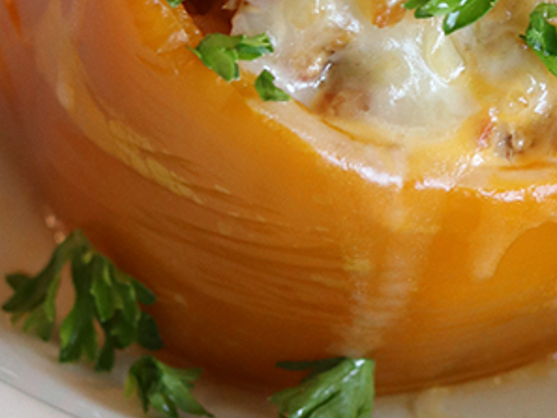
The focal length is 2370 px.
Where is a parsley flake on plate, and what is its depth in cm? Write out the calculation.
Position in the image: (90, 308)
Edges: (8, 274), (162, 343)
Apparent span = sqrt((162 - 8)^2 + (343 - 274)^2) = 169 px
Physical span: about 1.7 cm
Depth = focal length * physical span / apparent span = 2370 * 1.7 / 169 = 23.8 cm
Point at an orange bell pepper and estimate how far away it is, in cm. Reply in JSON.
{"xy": [286, 171], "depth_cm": 21.1}
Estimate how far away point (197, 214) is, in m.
0.22
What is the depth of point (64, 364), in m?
0.23
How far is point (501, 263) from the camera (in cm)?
22.3
